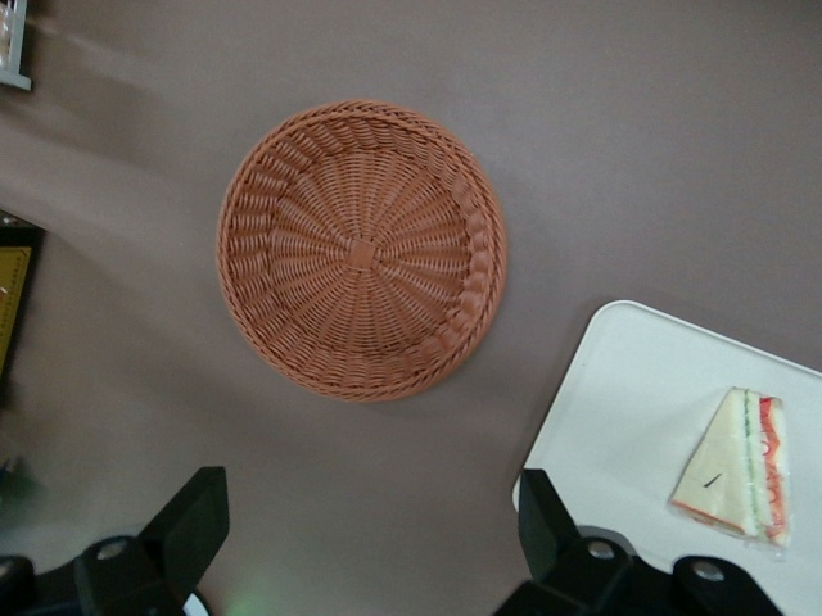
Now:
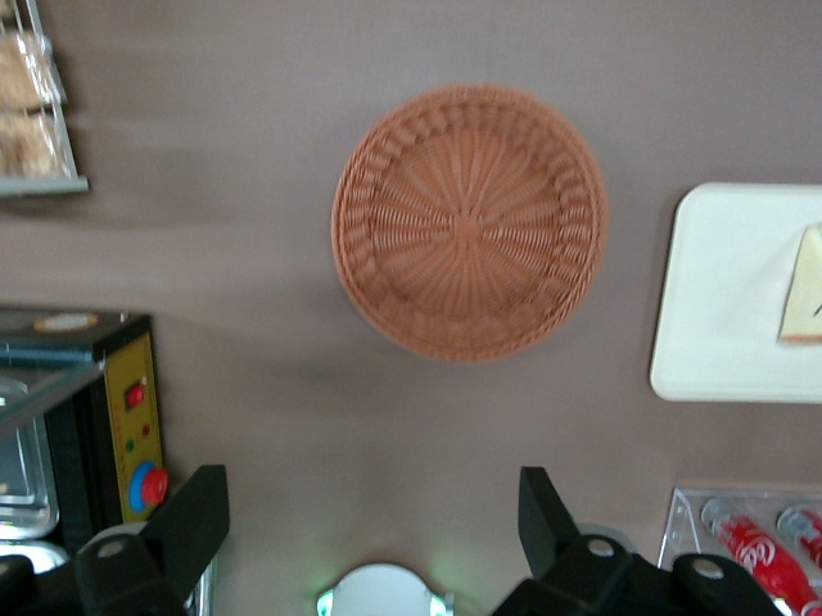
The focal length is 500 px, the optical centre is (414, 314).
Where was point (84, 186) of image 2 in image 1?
[26, 86]
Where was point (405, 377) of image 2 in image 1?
[261, 388]
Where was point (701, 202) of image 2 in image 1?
[622, 318]
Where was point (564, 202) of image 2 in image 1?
[471, 265]
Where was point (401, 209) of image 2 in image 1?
[307, 213]
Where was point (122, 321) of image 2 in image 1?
[6, 223]
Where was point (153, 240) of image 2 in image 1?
[72, 160]
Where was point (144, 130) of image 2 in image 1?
[99, 53]
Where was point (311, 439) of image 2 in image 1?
[151, 415]
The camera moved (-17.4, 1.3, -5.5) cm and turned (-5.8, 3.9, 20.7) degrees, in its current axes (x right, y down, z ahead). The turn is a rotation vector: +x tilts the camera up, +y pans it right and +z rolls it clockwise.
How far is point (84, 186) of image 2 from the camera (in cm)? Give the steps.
Match in image 1: (26, 86)
Lens distortion: small
With the camera's turn undone = (26, 86) rotated by (5.8, -3.9, -20.7) degrees = (-121, 184)
Parallax in x = -121 − 84 = -205 px
Pixels from centre = -121 − 414 = -535 px
Depth = (focal length × move right − pixels from centre × move ahead) ÷ parallax = (500 × (-17.4) − (-535) × (-5.5)) ÷ (-205) = (-8700 − 2942.5) ÷ (-205) = -11642.5 ÷ (-205) = 56.8 cm
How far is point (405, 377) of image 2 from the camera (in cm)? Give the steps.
Match in image 1: (261, 388)
Lens distortion: small
With the camera's turn undone = (261, 388) rotated by (5.8, -3.9, -20.7) degrees = (254, 394)
Parallax in x = 254 − 405 = -151 px
Pixels from centre = 254 − 414 = -160 px
Depth = (focal length × move right − pixels from centre × move ahead) ÷ parallax = (500 × (-17.4) − (-160) × (-5.5)) ÷ (-151) = (-8700 − 880) ÷ (-151) = -9580 ÷ (-151) = 63.4 cm
